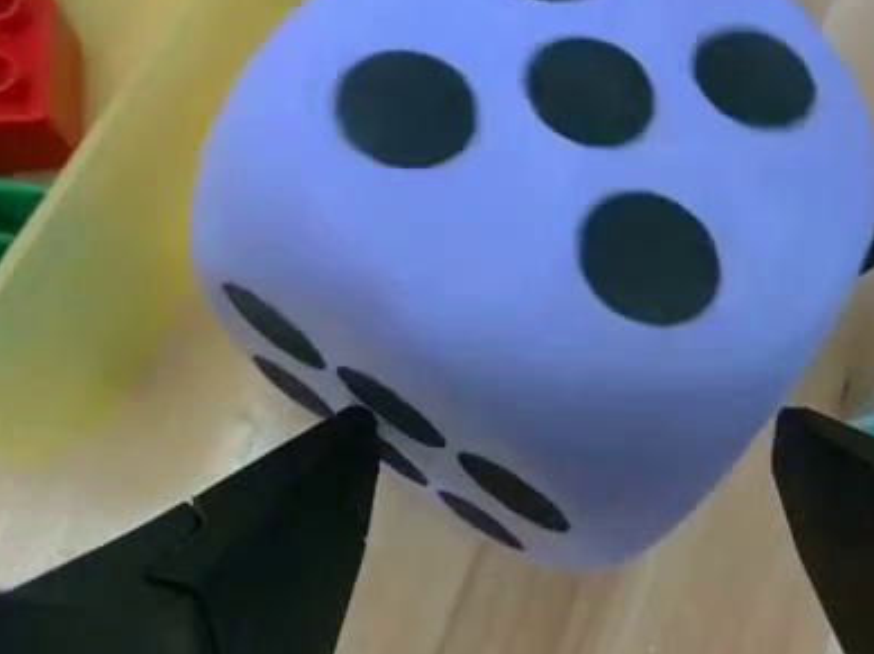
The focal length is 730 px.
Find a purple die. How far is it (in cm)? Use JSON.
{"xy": [540, 187], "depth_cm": 7.9}
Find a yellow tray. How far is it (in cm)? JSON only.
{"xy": [50, 349], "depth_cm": 10.9}
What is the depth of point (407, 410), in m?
0.091
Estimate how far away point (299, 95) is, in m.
0.080
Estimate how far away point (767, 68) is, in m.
0.091
